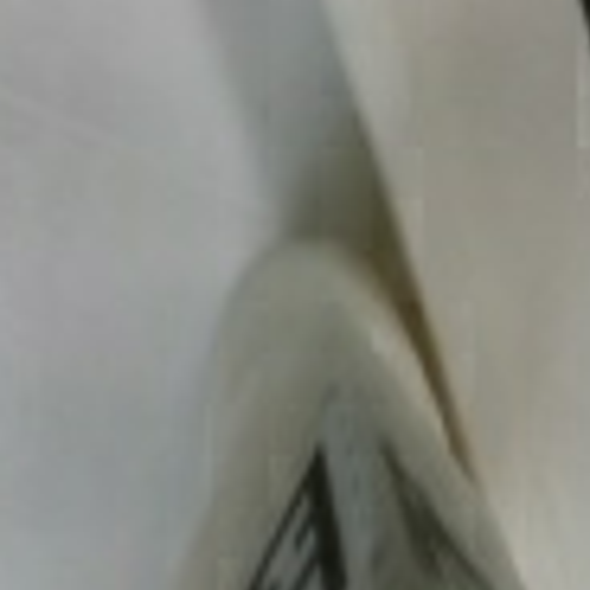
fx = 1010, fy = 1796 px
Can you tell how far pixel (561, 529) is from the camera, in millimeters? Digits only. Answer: 134
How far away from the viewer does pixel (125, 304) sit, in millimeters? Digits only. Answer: 152
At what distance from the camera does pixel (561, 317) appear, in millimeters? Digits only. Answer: 129
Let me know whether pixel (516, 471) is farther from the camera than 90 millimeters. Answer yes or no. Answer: yes
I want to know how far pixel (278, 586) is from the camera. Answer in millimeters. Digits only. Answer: 96
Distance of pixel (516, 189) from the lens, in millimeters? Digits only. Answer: 126
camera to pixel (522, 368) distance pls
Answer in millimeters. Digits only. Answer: 130
